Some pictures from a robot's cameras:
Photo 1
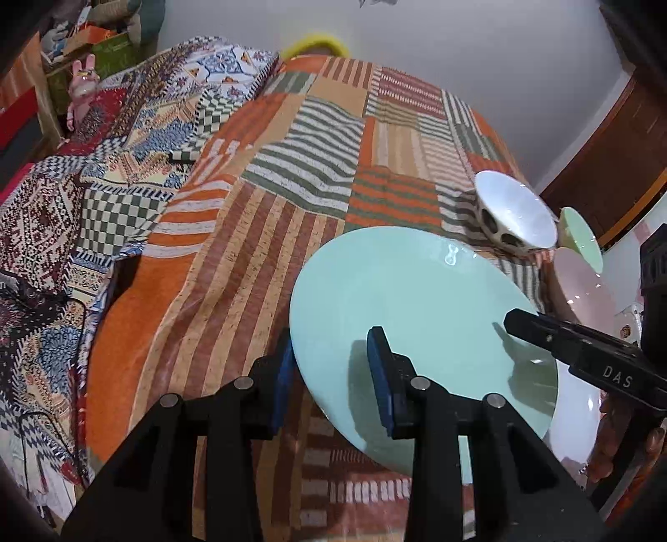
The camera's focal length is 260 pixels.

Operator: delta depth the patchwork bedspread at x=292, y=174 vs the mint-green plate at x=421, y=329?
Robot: 13.4 cm
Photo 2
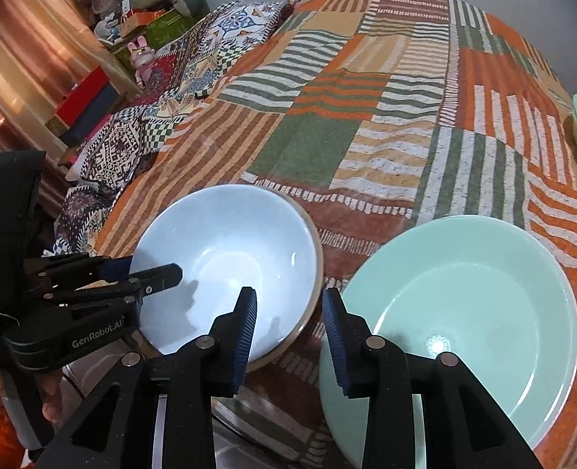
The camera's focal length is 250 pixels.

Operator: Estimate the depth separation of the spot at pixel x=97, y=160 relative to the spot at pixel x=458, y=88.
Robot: 29.6 cm
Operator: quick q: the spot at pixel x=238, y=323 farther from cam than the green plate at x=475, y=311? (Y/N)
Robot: N
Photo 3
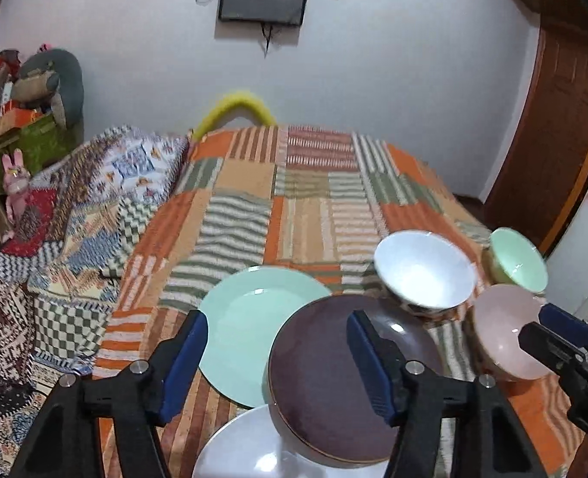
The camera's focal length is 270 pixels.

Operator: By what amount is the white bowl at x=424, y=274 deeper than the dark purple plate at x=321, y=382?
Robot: 11.9 cm
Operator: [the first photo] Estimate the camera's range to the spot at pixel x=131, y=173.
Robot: 27.0 cm
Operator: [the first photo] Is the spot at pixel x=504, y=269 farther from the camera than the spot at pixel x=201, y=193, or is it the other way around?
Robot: The spot at pixel x=504, y=269
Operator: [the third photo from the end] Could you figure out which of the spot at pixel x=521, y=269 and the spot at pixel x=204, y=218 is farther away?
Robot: The spot at pixel x=521, y=269
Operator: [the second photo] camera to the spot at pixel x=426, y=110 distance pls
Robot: 21.3 cm
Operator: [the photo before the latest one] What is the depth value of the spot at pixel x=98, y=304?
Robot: 10.2 cm
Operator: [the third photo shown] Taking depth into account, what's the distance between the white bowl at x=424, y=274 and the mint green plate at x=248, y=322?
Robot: 25.4 cm
